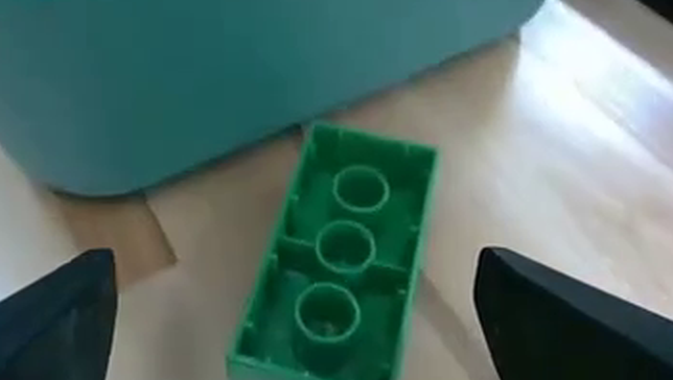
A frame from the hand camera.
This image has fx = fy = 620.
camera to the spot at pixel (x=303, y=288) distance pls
The estimated depth of the spot at pixel (x=303, y=288) from the camera is 134 millimeters.

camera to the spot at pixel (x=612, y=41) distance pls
The estimated depth of the spot at pixel (x=612, y=41) from the camera is 221 millimeters.

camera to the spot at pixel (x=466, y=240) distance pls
The estimated depth of the spot at pixel (x=466, y=240) from the camera is 167 millimeters.

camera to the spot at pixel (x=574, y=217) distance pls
The estimated depth of the spot at pixel (x=574, y=217) from the camera is 175 millimeters.

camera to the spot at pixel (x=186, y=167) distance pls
The estimated depth of the spot at pixel (x=186, y=167) from the camera is 162 millimeters.

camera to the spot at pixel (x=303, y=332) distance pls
The estimated depth of the spot at pixel (x=303, y=332) from the camera is 120 millimeters.

